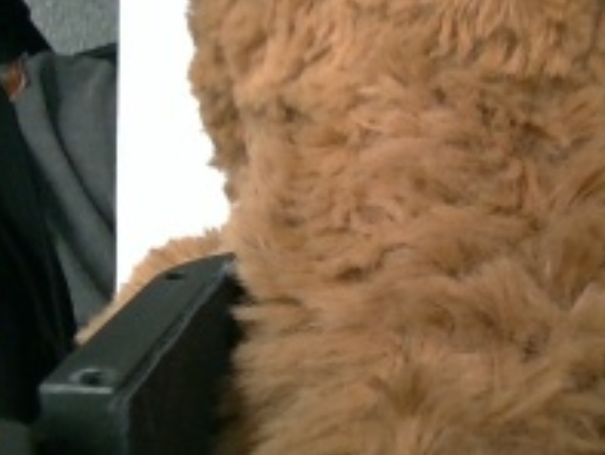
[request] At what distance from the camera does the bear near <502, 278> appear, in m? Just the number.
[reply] 0.079
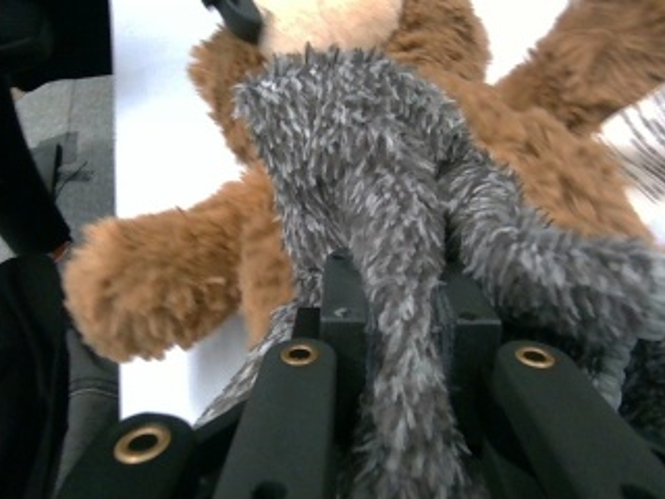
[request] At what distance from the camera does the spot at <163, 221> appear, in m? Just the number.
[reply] 0.171
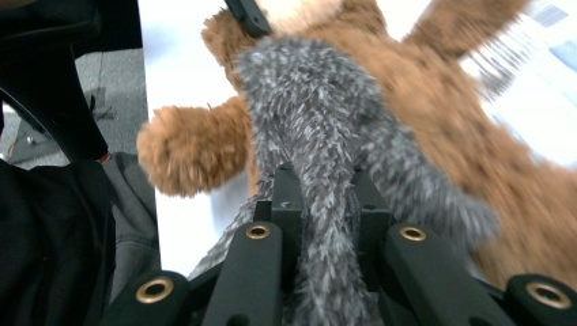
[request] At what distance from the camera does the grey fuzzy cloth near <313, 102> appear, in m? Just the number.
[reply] 0.108
